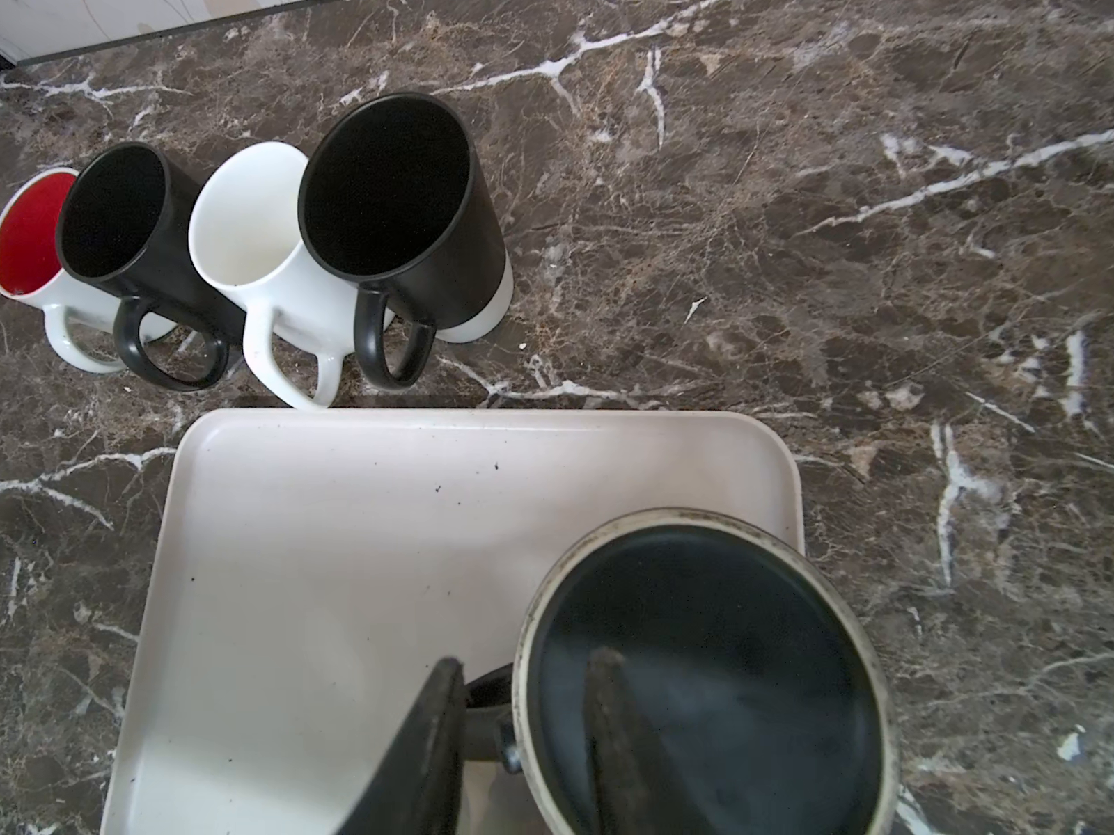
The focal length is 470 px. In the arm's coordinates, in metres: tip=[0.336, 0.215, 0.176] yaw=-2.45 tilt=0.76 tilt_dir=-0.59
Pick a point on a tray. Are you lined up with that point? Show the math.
Tray: pixel (363, 506)
Spot straight below the gripper: (564, 633)
Gap right in the picture: about -0.144 m
Gap up in the picture: about 0.046 m
Picture right, in the arm's axes = (cos(yaw), sin(yaw)) = (cos(-2.45), sin(-2.45)) = (-0.770, -0.638)
Picture up, in the arm's axes = (-sin(yaw), cos(yaw)) = (0.638, -0.770)
Move = gap right * picture right + gap up * picture up = -0.144 * (-0.770, -0.638) + 0.046 * (0.638, -0.770) = (0.140, 0.056) m
Goal = tip + move = (0.336, 0.215) + (0.140, 0.056) = (0.476, 0.271) m
Distance to move = sqrt(0.140^2 + 0.056^2) = 0.151 m
Lined up (within 0.02 m)? 0.151 >= 0.02, so no
